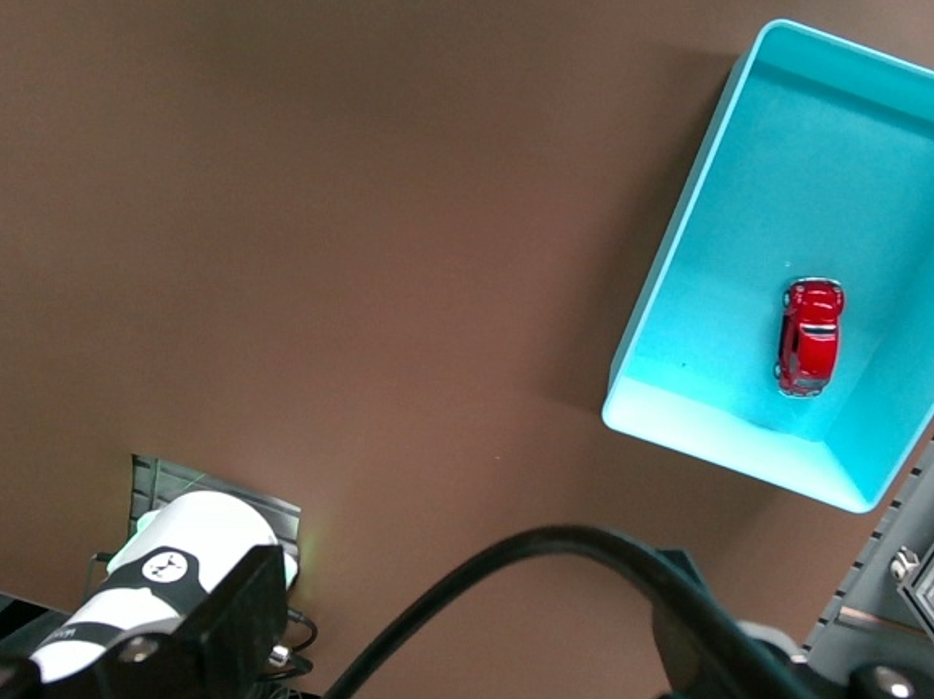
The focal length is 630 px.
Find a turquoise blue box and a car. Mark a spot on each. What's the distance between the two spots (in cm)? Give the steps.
Turquoise blue box: at (858, 168), depth: about 50.3 cm
Car: at (815, 299), depth: about 52.1 cm
Offset across the image: about 10.9 cm
Depth offset = 52.1 - 50.3 = 1.8 cm
Total distance = sqrt(offset across the image^2 + depth offset^2) = sqrt(10.9^2 + 1.8^2) = 11.0 cm
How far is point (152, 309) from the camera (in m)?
0.598
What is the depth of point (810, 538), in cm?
60.0
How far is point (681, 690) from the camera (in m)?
0.114
